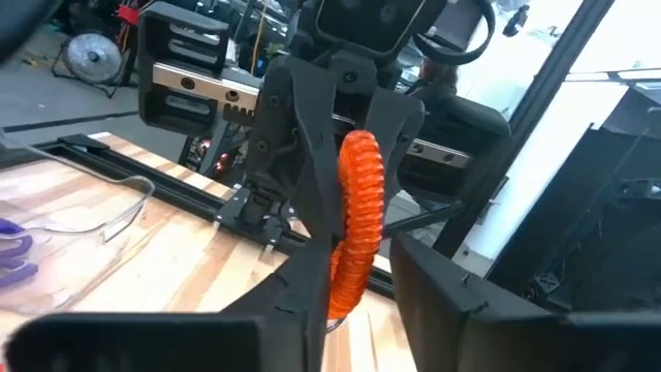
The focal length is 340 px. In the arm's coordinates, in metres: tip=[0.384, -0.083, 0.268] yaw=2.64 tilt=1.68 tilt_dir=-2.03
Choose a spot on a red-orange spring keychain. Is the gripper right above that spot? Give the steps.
Red-orange spring keychain: at (362, 161)
Spot straight below the gripper: (348, 278)
Gap right in the picture ≈ -0.012 m (measured in the arm's xy plane; from this camera angle, the point appears right of the landing spot)
Gap up in the picture ≈ 0.005 m
Picture right, in the arm's axes = (cos(yaw), sin(yaw)) = (cos(2.64), sin(2.64)) = (-0.877, 0.481)
Picture up, in the arm's axes = (-sin(yaw), cos(yaw)) = (-0.481, -0.877)
Move = gap right · picture right + gap up · picture up = -0.012 · (-0.877, 0.481) + 0.005 · (-0.481, -0.877) = (0.008, -0.010) m
New position = tip + move = (0.384, -0.083) + (0.008, -0.010) = (0.392, -0.093) m
Length of the move = √(0.008² + (-0.010)²) = 0.013 m
Lined up (within 0.02 m)? 0.013 < 0.02, so yes
